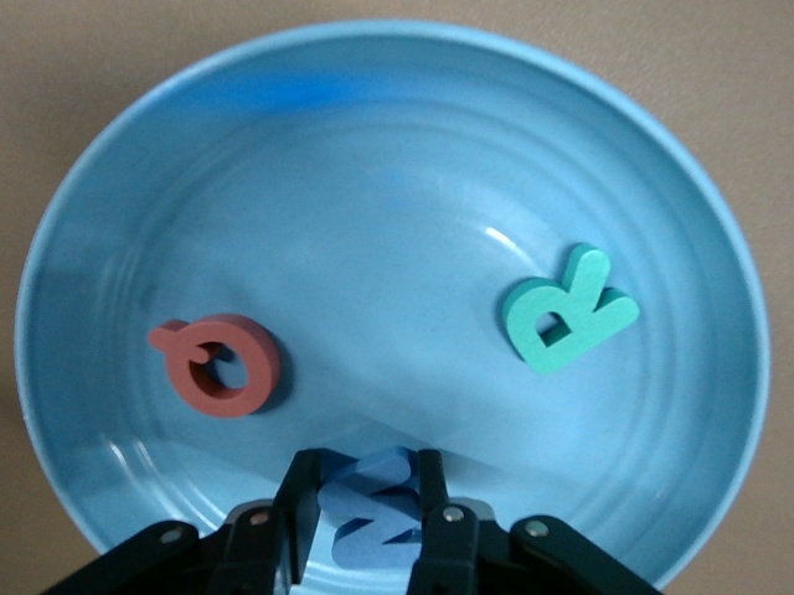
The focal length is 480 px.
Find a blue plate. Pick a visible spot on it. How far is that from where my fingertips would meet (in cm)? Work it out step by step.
Where the fingertips would meet: pixel (367, 474), depth: about 16.4 cm
Blue plate: pixel (372, 148), depth: about 12.4 cm
Forward = object depth - fingertip depth = 12.4 - 16.4 = -4.0 cm
Right of the fingertips: about 0.4 cm
Down from the fingertips: about -9.9 cm
Distance = sqrt(forward^2 + right^2 + down^2) = sqrt((-4.0)^2 + 0.4^2 + (-9.9)^2) = 10.7 cm
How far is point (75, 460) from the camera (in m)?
0.139
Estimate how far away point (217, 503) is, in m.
0.163
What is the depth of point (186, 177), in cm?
12.2
